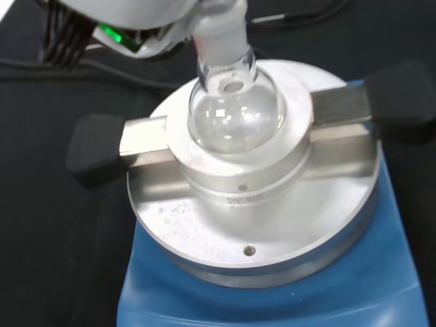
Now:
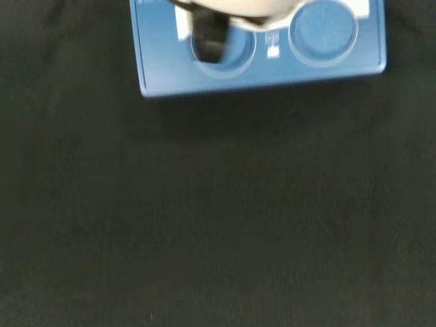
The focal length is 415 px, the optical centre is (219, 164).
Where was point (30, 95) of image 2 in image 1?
out of view
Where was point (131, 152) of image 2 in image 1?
out of view
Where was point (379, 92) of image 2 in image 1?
out of view
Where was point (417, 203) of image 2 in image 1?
out of view
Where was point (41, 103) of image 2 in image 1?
out of view
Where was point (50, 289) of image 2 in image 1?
out of view
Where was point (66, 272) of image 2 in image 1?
out of view
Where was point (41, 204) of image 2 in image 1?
out of view
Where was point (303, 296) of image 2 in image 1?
out of view
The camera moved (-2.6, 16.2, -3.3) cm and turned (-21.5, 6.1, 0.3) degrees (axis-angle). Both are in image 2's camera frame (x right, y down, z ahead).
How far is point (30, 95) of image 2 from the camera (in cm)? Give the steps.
Same point in image 1: out of view, so can't triangulate
Depth ≈ 31.2 cm
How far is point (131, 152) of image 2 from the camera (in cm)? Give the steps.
Same point in image 1: out of view, so can't triangulate
Depth ≈ 29.4 cm
